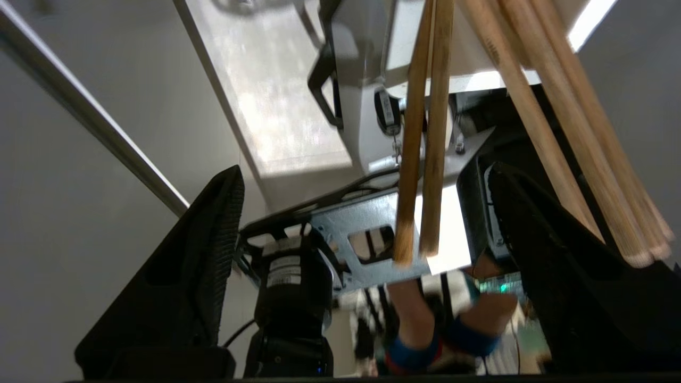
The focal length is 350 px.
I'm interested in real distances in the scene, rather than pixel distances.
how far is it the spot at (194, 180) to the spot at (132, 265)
approximately 9.2 in
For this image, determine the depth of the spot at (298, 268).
approximately 14.5 in
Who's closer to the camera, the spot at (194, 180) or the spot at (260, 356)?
the spot at (260, 356)
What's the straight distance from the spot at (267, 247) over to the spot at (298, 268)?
approximately 2.1 in
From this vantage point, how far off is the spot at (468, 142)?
approximately 14.3 in
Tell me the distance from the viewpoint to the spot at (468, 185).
approximately 13.5 in
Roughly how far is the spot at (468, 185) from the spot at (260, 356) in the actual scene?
approximately 10.1 in
